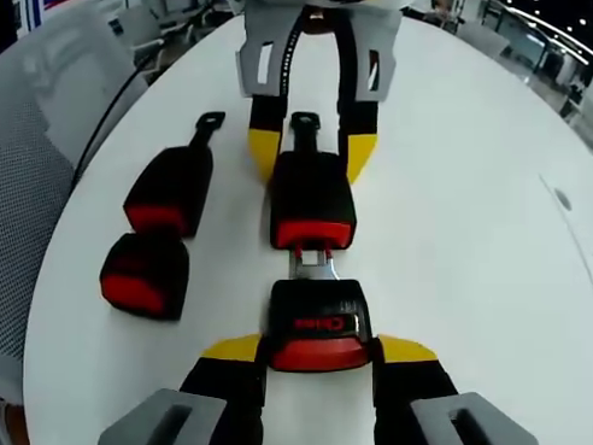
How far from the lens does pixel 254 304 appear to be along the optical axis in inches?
5.72

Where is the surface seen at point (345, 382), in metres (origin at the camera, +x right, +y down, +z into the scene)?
(0.026, 0.090, 0.120)

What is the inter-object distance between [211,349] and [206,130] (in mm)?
207

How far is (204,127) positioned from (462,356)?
0.294 metres

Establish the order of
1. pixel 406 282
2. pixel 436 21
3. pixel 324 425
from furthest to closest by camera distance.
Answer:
pixel 436 21
pixel 406 282
pixel 324 425

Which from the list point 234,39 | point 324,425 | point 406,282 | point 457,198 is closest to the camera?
point 324,425

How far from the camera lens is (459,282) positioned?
15.6 centimetres

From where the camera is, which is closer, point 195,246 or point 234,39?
point 195,246

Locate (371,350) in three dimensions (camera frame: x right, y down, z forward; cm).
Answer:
(3.4, 5.9, 10.4)

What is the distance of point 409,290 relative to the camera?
0.153 metres

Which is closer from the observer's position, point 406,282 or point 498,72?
point 406,282

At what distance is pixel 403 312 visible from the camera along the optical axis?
5.68 inches

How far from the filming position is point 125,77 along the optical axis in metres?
0.269

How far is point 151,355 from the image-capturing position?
0.120m

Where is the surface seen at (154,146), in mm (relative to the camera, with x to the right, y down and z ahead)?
(-146, -75, 224)

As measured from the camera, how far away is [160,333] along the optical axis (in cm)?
12.9

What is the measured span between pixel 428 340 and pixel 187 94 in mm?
368

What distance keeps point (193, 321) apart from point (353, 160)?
0.153m

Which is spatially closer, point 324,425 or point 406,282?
point 324,425

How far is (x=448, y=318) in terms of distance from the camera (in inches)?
5.54

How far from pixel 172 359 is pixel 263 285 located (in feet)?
0.243

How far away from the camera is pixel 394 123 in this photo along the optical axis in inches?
10.45

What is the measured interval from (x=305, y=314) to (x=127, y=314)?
0.118 meters
